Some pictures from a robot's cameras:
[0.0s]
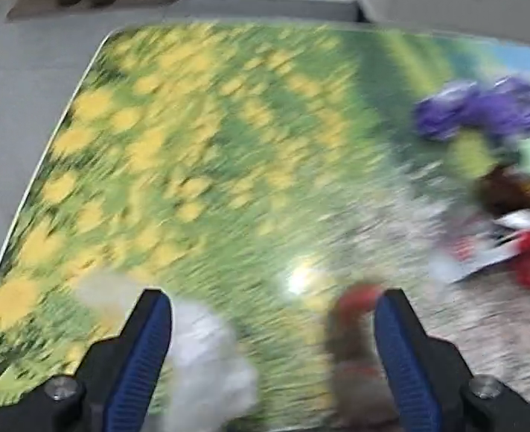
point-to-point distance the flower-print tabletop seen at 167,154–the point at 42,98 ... 1.112 meters
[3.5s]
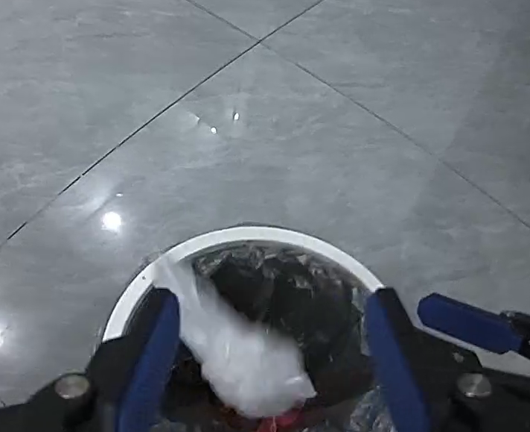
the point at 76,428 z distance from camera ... 0.070 meters
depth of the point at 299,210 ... 0.724 meters
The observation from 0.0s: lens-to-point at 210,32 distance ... 0.415 meters
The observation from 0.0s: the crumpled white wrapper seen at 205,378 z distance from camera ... 0.159 meters
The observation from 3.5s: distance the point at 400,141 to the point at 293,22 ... 0.386 meters
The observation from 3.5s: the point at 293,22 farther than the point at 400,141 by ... 0.137 meters
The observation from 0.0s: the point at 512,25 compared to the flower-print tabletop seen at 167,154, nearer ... the flower-print tabletop seen at 167,154
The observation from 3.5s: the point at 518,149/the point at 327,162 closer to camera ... the point at 327,162
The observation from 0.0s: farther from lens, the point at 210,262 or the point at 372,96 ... the point at 372,96
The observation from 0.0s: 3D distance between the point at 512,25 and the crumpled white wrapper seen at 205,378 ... 1.569 meters
